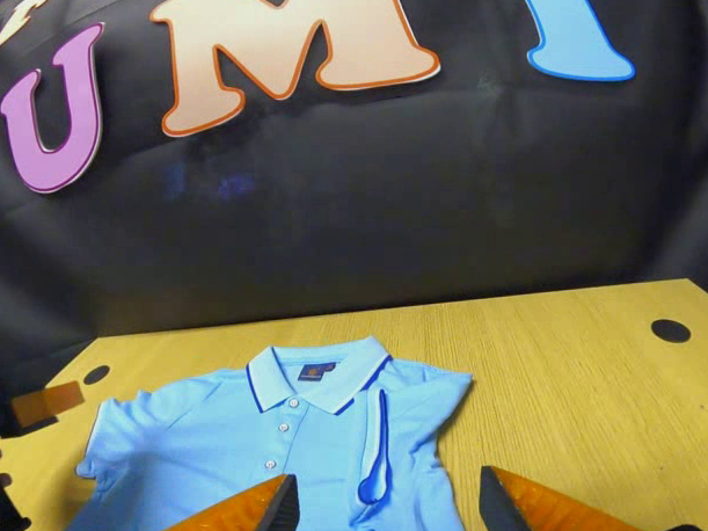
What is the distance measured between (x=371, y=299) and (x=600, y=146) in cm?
41.3

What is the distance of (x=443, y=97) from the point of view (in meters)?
0.395

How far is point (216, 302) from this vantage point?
54.3cm

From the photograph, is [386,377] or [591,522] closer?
[591,522]

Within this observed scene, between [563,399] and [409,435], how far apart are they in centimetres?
15.6

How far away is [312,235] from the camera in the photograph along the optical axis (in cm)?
48.4

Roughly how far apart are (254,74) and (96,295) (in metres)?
0.470

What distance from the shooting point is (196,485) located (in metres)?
0.262

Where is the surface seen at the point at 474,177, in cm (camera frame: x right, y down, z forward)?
(14.7, -12.8, 43.6)

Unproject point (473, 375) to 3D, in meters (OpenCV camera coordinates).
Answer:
(0.125, 0.128, 0.356)

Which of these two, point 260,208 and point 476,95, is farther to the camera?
point 260,208

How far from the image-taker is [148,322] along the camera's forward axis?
1.868ft

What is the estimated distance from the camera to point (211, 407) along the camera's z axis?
1.212 feet

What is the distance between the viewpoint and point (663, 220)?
43.5 centimetres

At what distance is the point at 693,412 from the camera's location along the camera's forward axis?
0.692 ft

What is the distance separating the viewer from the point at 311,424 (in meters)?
0.325

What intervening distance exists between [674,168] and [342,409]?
618 millimetres

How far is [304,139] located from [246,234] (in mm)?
162

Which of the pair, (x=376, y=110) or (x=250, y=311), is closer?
(x=376, y=110)

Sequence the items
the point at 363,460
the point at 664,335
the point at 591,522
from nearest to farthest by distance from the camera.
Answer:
1. the point at 591,522
2. the point at 363,460
3. the point at 664,335

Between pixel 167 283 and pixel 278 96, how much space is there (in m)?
0.349

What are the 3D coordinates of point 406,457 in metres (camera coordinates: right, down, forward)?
(0.039, 0.168, 0.250)

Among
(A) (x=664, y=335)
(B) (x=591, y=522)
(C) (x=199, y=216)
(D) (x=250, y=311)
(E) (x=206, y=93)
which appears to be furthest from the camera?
(D) (x=250, y=311)
